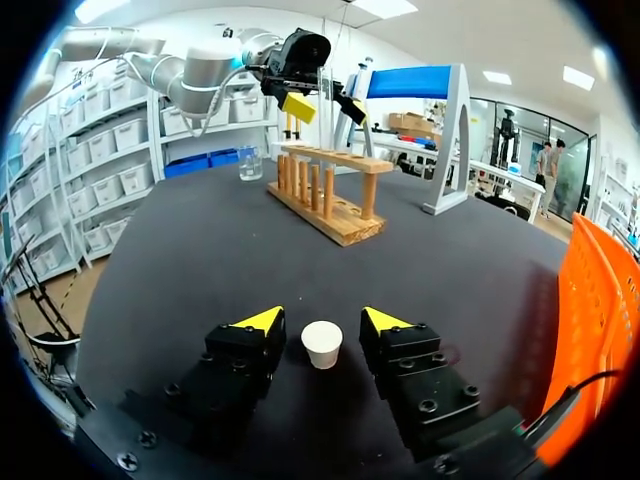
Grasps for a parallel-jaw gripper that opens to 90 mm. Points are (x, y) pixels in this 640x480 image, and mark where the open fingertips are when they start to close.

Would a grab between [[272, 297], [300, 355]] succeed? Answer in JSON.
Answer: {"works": false, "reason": "finger_hits_object"}

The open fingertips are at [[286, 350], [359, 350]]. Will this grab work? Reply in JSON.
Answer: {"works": true}

